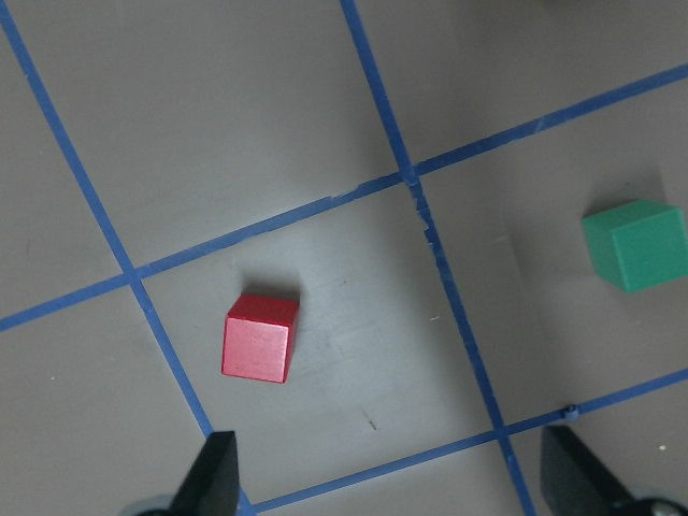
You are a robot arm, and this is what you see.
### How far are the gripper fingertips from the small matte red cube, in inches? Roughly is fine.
About 8 inches

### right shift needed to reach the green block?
Yes

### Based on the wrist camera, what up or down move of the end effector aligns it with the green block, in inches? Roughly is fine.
Up 2 inches

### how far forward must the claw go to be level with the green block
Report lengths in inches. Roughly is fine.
About 7 inches

